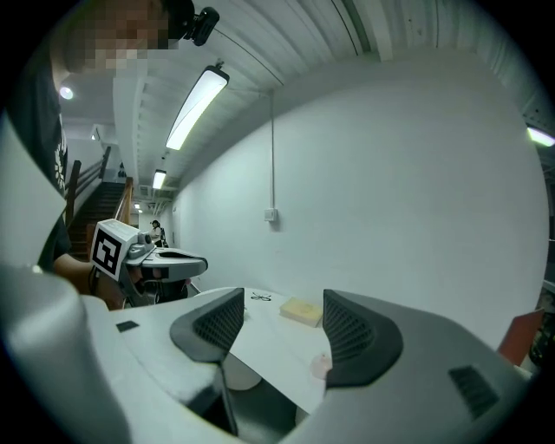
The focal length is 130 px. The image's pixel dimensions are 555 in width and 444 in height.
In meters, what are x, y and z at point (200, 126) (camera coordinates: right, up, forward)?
(-1.085, 1.359, 1.426)

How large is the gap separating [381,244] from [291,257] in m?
0.560

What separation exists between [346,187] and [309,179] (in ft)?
0.810

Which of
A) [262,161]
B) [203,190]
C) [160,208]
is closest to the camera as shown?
[262,161]

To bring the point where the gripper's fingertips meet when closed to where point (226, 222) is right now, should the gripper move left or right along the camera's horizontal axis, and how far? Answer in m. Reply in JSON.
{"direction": "left", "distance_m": 0.572}

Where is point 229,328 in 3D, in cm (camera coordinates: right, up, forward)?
(-3.8, -8.3, 8.3)

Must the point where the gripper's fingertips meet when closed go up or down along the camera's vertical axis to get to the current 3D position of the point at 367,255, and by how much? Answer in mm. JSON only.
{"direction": "down", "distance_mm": 116}

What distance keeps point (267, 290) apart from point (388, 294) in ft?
2.826

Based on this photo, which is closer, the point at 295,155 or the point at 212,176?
the point at 295,155

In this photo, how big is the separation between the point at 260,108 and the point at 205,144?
50.89 inches

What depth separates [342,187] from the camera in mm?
686

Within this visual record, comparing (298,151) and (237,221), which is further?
(237,221)

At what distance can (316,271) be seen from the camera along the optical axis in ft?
2.537

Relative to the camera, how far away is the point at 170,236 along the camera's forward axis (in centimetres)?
390.9

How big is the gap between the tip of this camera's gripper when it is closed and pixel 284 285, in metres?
0.919

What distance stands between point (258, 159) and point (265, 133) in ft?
0.853

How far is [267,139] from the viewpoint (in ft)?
3.432

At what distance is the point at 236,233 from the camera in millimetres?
1291

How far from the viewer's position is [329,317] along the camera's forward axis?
0.094 metres

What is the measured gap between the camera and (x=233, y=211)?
1.324 metres

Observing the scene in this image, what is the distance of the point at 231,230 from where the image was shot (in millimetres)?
1351

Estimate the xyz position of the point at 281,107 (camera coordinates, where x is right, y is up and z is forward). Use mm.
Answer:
(27, 1040, 956)

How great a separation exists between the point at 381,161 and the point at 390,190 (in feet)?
0.530

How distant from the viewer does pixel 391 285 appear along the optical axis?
0.512 metres

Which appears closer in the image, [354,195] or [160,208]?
[354,195]

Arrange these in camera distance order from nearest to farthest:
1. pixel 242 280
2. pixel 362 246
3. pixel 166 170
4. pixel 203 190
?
pixel 362 246, pixel 242 280, pixel 203 190, pixel 166 170

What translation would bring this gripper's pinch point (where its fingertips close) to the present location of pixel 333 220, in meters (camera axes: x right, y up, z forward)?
(0.324, 0.068, 0.615)
